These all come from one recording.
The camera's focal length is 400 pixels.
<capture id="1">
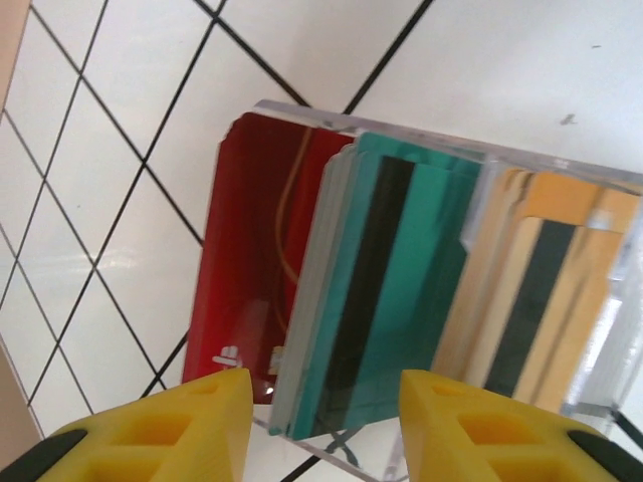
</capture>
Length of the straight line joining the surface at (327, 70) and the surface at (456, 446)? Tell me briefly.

About 15.8 cm apart.

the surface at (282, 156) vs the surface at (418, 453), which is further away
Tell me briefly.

The surface at (282, 156) is the farther one.

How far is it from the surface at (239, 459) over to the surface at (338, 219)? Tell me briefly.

Somewhere around 5.9 cm.

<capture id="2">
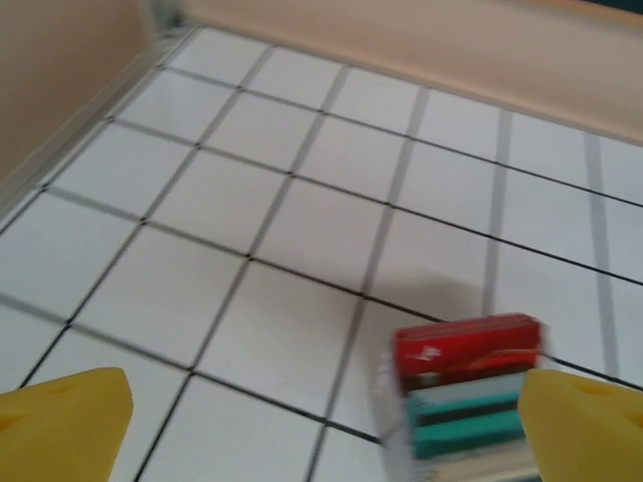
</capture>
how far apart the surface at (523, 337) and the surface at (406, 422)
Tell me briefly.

Best guess: 8.7 cm.

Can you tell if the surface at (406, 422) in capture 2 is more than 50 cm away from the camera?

no

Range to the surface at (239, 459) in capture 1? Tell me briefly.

That's 8.5 cm.

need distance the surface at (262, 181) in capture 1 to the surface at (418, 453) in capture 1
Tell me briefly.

7.7 cm or so.

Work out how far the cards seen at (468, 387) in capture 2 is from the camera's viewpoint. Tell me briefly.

Its depth is about 21.9 cm.

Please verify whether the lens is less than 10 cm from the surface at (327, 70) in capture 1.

no

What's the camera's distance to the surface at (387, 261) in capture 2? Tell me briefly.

That's 34.0 cm.

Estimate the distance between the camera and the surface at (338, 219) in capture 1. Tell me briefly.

It's roughly 9.9 cm from the lens.

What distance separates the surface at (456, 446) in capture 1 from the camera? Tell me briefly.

That's 6.1 cm.

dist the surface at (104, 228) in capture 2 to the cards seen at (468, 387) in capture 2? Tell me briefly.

Close to 30.2 cm.

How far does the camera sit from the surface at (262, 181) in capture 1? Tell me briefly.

Approximately 11.2 cm.

